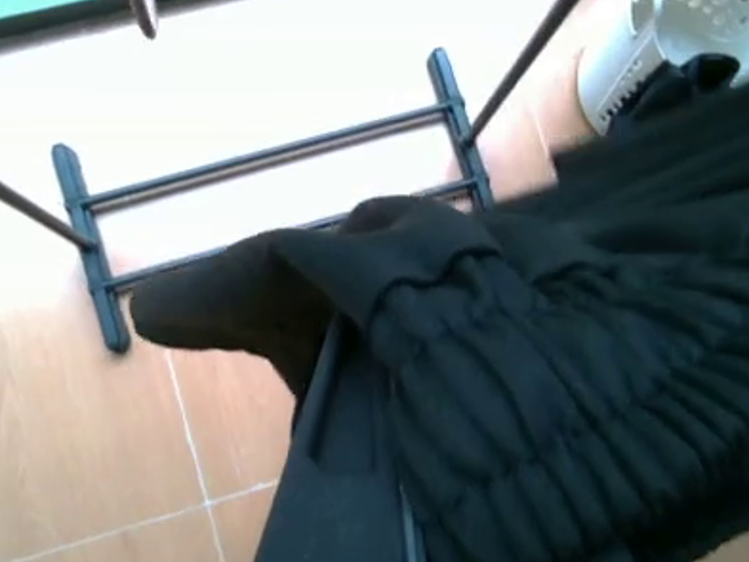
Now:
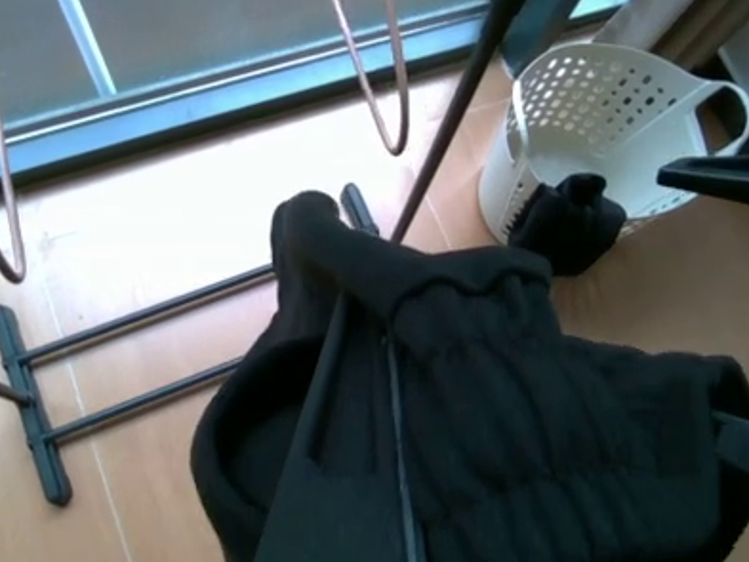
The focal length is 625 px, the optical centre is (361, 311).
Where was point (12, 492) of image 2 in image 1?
[73, 334]
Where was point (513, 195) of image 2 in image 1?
[625, 74]
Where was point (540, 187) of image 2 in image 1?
[662, 65]
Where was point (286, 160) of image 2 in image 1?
[372, 14]
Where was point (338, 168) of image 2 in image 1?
[434, 25]
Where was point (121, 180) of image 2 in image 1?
[193, 19]
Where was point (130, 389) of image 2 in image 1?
[193, 245]
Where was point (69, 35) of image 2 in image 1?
out of view
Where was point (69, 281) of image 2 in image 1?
[135, 126]
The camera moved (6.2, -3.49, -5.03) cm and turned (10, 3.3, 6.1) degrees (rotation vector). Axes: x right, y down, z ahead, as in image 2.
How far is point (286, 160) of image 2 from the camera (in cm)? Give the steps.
In image 1: (372, 14)
Lens distortion: small
With the camera's turn undone = (372, 14) rotated by (-10, -3.3, -6.1) degrees = (312, 140)
Shift in x = 312 - 286 = 26 px
Pixels from centre = 312 - 361 = -49 px
Depth = (focal length * move right - pixels from centre * move ahead) / shift = (625 * 6.2 - (-49) * (-5.03)) / 26 = (3875 - 246.47) / 26 = 3628.53 / 26 = 139.6 cm
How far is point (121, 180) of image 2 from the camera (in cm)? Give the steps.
In image 1: (193, 19)
Lens distortion: small
With the camera's turn undone = (193, 19) rotated by (-10, -3.3, -6.1) degrees = (142, 159)
Shift in x = 142 - 121 = 21 px
Pixels from centre = 142 - 361 = -219 px
Depth = (focal length * move right - pixels from centre * move ahead) / shift = (625 * 6.2 - (-219) * (-5.03)) / 21 = (3875 - 1101.57) / 21 = 2773.43 / 21 = 132.1 cm
